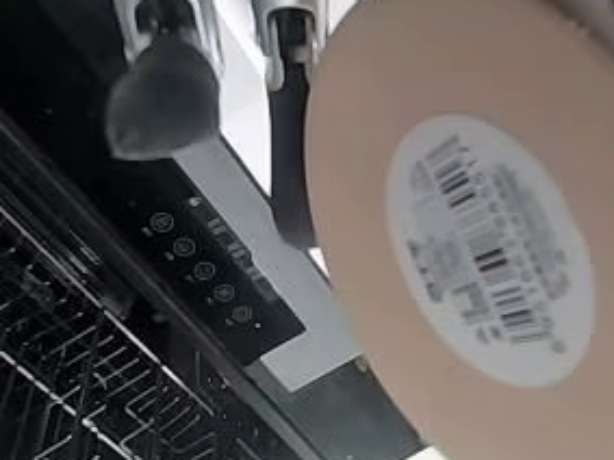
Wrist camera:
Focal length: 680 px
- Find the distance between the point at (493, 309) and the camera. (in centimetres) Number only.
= 9.2
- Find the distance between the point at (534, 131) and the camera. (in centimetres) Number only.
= 7.5
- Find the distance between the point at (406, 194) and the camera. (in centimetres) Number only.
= 9.8
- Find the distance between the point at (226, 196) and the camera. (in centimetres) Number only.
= 46.6
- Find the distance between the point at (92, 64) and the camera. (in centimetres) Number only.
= 41.1
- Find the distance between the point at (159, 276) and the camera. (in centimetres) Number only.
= 50.0
